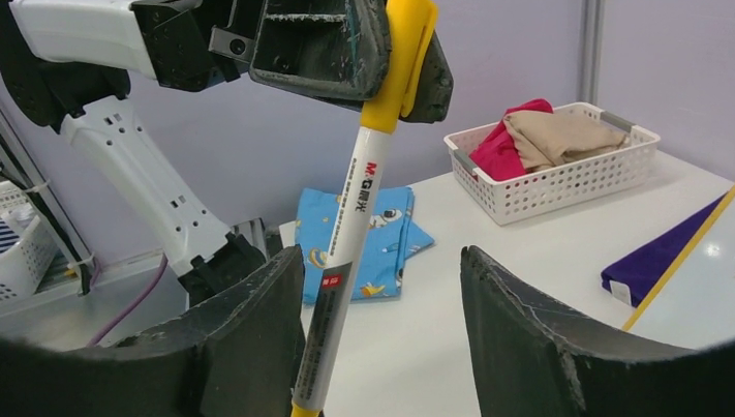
The spot at (487, 164) appears at a camera distance of 29 inches.
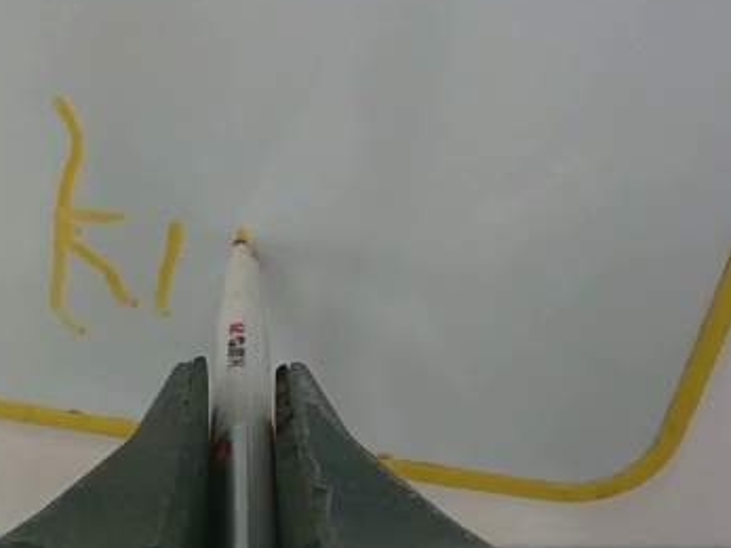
The spot at (314, 68) appears at a camera distance of 8 inches.
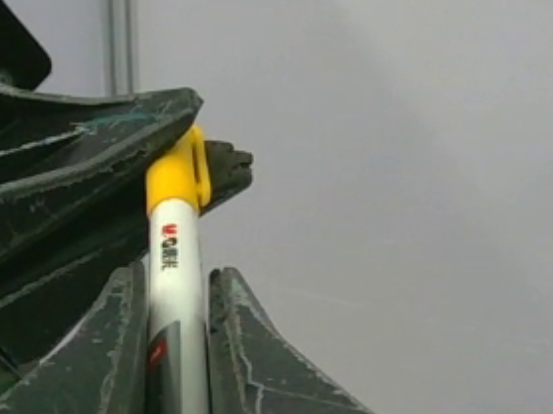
The spot at (193, 183) appears at a camera distance of 7 inches.
